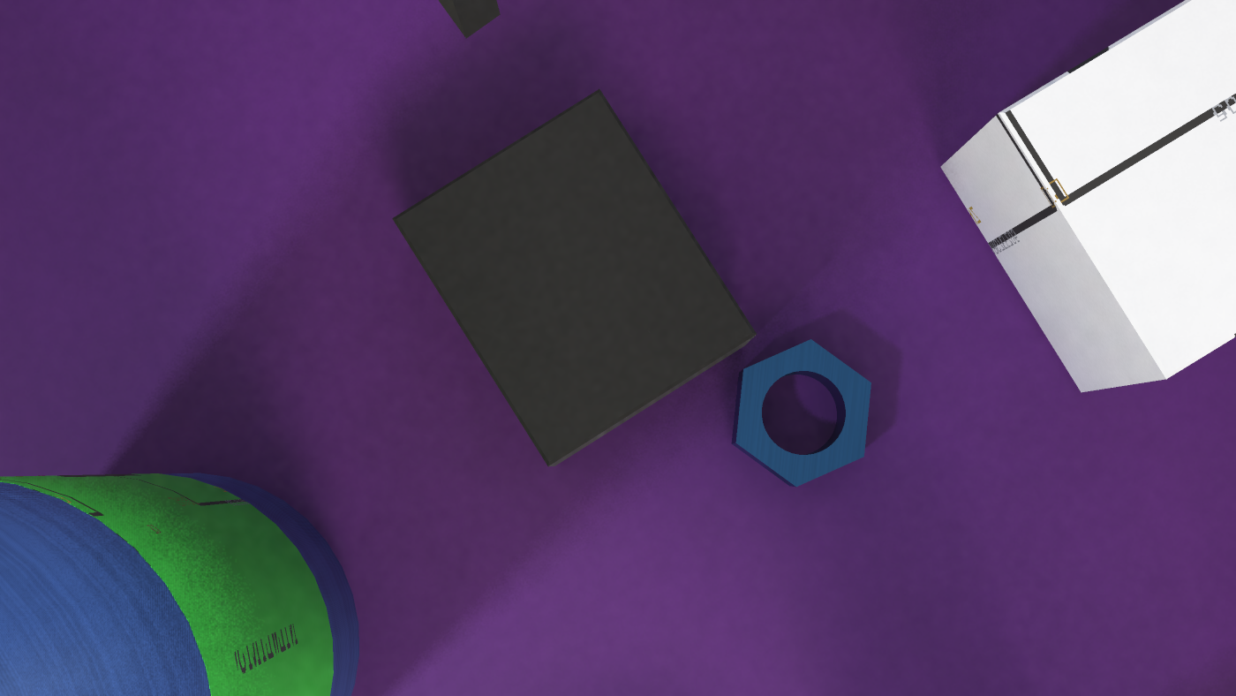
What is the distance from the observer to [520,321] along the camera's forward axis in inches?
15.66

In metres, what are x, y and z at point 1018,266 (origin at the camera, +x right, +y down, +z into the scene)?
(0.101, -0.021, 0.426)

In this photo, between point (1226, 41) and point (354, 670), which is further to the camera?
point (354, 670)

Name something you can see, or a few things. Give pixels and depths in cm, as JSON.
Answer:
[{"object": "box", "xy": [575, 278], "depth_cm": 39.8}]

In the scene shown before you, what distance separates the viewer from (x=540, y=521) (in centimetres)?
43.6

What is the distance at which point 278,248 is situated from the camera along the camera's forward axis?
1.446ft

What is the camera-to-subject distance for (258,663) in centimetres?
31.6

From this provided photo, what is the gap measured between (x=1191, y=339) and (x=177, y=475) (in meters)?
0.23

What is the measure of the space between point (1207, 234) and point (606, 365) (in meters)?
0.14

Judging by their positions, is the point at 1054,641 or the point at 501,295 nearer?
the point at 501,295

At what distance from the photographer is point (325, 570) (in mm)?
412

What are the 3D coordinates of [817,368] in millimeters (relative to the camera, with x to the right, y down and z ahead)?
(50, 5, 421)

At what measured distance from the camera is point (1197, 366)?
17.25 inches

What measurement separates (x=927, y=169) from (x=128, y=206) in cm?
20.9

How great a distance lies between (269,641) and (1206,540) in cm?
24.4

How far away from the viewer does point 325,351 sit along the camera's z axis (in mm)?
439

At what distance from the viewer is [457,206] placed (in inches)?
15.74

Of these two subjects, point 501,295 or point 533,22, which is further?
point 533,22
